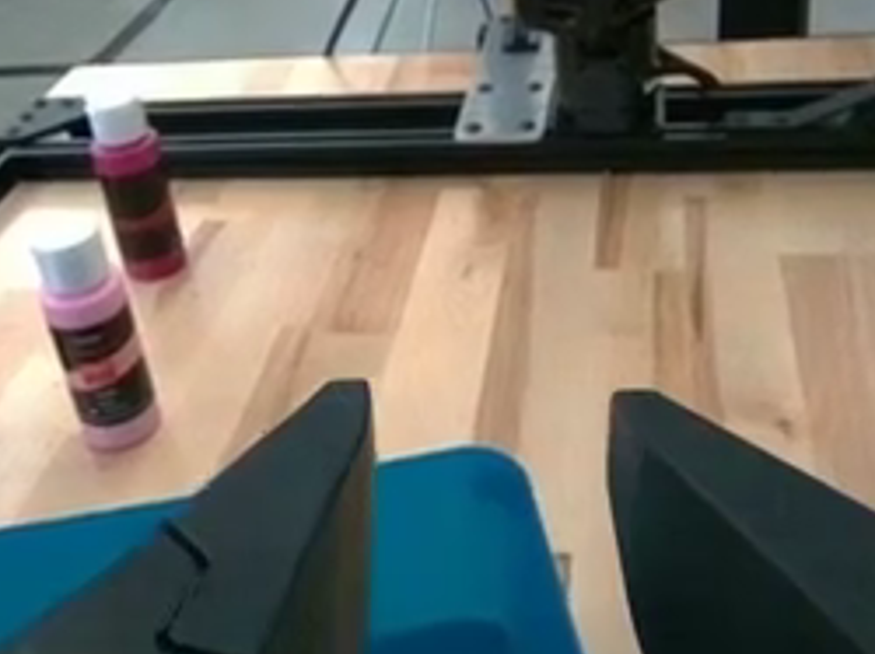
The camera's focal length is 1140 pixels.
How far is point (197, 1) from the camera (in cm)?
347.5
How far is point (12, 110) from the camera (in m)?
2.97
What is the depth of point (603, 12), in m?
0.58
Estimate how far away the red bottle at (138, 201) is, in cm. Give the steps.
True span ≈ 9.9 cm
Edge pixels: (112, 96), (158, 279)
Span in the image = √((158 − 112)² + (279 − 96)²) = 189 px
Distance from the camera = focal length × true span / span in the image = 1140 × 9.9 / 189 = 59.7 cm
